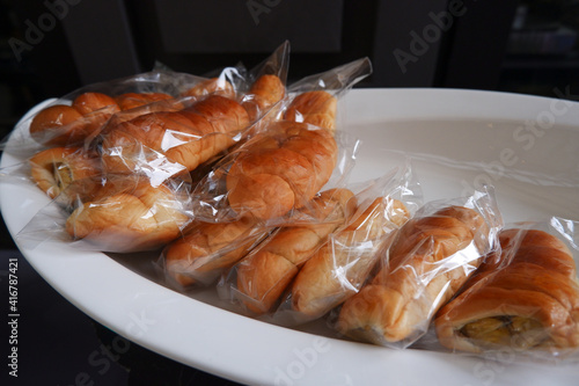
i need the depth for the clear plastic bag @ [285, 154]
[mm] Roughly 373 millimeters.
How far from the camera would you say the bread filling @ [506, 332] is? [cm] Around 29.8 centimeters.
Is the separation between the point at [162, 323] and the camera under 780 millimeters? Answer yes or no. yes
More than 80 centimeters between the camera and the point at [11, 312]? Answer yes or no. no
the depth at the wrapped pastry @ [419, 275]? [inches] Its depth is about 12.4 inches.
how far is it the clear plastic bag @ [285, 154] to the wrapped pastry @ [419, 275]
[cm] Around 12.3 centimeters.
